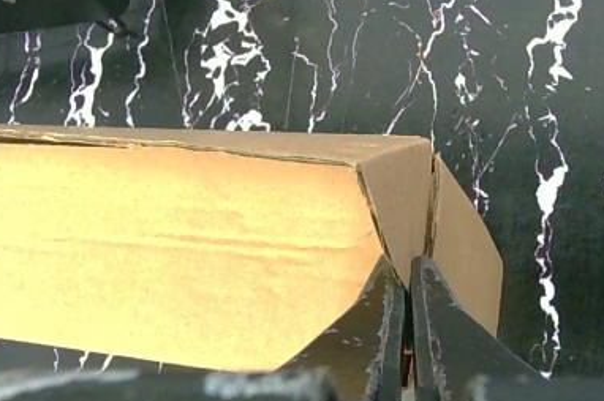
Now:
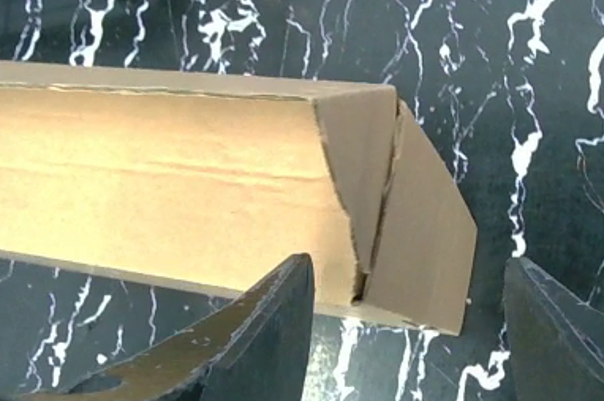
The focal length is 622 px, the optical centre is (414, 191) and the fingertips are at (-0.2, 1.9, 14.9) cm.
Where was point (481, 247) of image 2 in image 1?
[507, 293]
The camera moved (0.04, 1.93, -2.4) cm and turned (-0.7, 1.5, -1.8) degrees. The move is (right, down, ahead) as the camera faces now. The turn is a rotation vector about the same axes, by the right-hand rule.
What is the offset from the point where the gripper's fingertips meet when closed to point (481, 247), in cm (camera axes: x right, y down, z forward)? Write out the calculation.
In image 1: (507, 293)
Lens distortion: small
Without the rotation = (507, 293) rotated by (0.7, -1.5, 1.8) degrees = (487, 287)
Shift in y = 287 − 247 = 40 px
Pixels from centre = 287 − 191 = 96 px
Depth = (focal length × move down − pixels from centre × move ahead) ÷ shift = (622 × 1.93 − 96 × (-2.4)) ÷ 40 = (1200.46 − (-230.4)) ÷ 40 = 1430.86 ÷ 40 = 35.8 cm
Right of the camera = (x − centre x) × depth ÷ focal length = (481 − 414) × 35.8 ÷ 622 = 3.9 cm
Down from the camera = (y − centre y) × depth ÷ focal length = (247 − 191) × 35.8 ÷ 622 = 3.2 cm
From the fingertips = (right, down, depth) − fingertips = (3.9, 3.2, 35.8) − (-0.2, 1.9, 14.9) = (4.1, 1.3, 20.9) cm
Between the fingers? no
